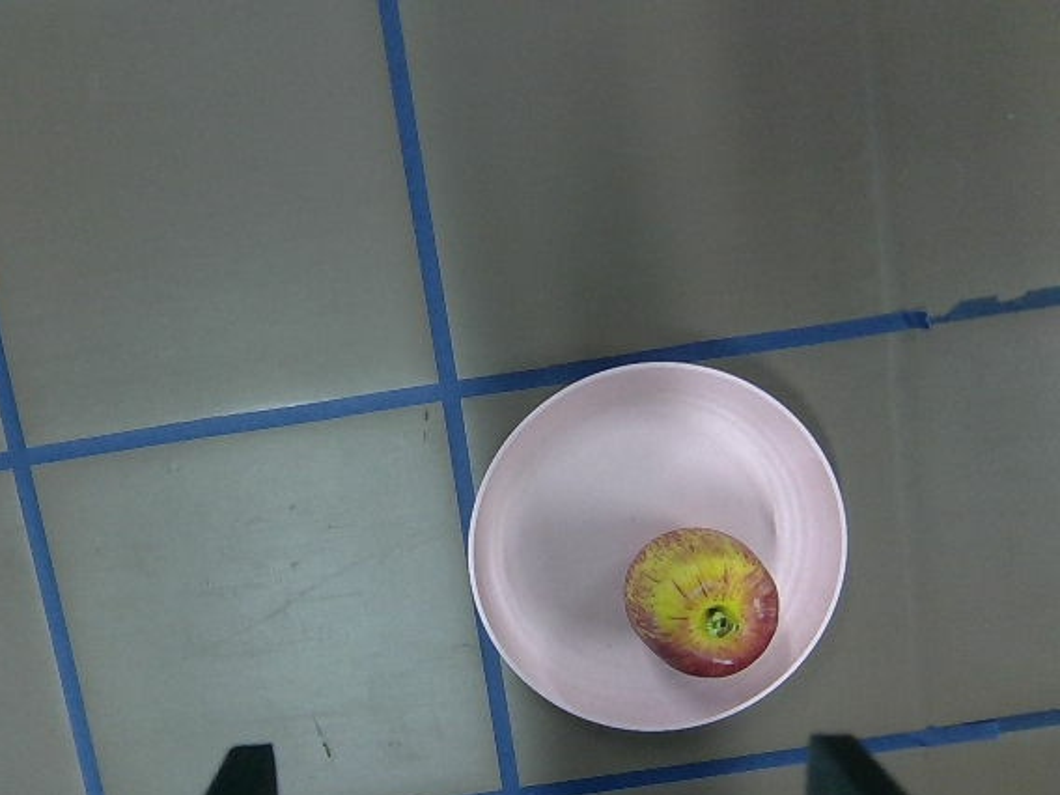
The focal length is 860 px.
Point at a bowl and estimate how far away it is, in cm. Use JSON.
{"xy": [639, 452], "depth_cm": 47.1}
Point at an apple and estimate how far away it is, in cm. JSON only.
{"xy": [700, 596], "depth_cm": 41.1}
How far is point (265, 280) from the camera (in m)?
0.46
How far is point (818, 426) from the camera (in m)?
0.47
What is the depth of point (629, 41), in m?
0.45
